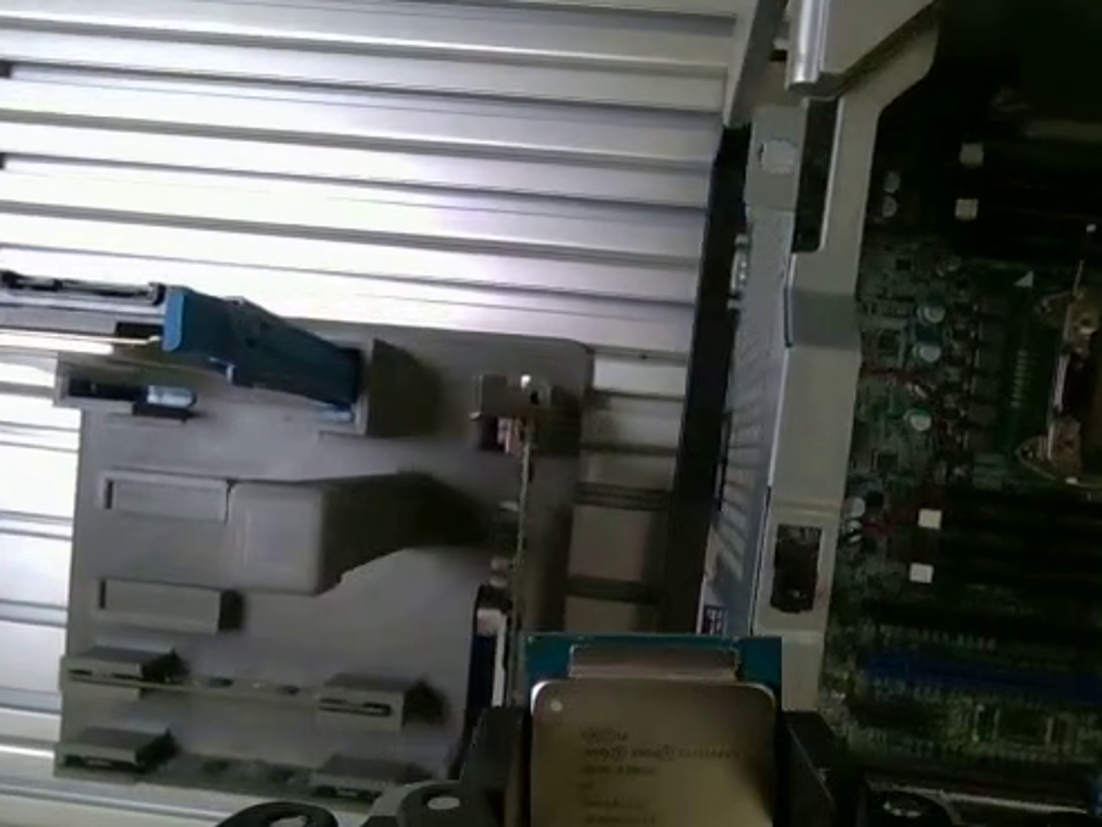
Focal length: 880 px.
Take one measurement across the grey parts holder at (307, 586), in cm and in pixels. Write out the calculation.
Physical size: about 21.2 cm
Edges: (71, 563), (566, 565)
Size in pixels = sqrt((566 - 71)^2 + (565 - 563)^2) = 495 px
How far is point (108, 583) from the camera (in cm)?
36.6
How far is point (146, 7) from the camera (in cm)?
37.4
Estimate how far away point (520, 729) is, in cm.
13.6
